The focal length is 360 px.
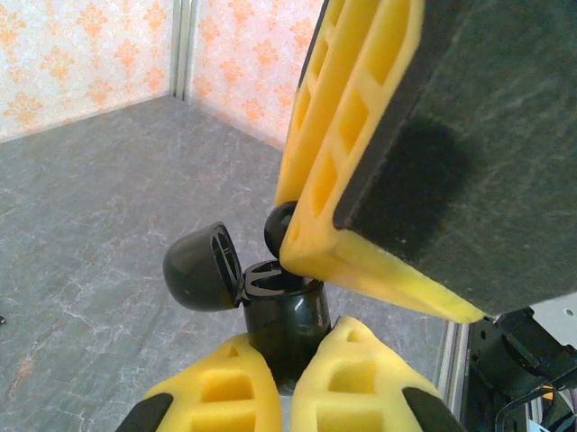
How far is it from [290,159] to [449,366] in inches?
18.25

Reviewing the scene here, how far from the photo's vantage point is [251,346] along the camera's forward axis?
0.083 m

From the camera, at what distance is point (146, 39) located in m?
0.714

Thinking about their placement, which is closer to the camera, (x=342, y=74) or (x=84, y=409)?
(x=342, y=74)

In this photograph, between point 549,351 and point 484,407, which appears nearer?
point 549,351

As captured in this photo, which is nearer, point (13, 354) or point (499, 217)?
point (499, 217)

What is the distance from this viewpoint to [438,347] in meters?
0.462

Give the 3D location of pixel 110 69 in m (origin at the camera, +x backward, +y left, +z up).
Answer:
(-0.675, 0.333, 0.283)

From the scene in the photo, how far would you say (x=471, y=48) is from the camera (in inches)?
1.28

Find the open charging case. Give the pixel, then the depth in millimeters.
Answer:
[288,310], 79 millimeters

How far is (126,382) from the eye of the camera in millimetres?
334

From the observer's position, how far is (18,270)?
0.392 meters

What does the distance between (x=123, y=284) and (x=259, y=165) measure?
0.358 m

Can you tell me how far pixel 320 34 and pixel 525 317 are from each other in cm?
38.5

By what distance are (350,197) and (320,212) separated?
1.5 centimetres

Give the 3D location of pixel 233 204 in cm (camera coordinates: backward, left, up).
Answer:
(-57.6, 8.1, 2.0)

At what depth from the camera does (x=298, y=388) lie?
0.063 m

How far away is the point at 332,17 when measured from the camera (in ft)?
0.253
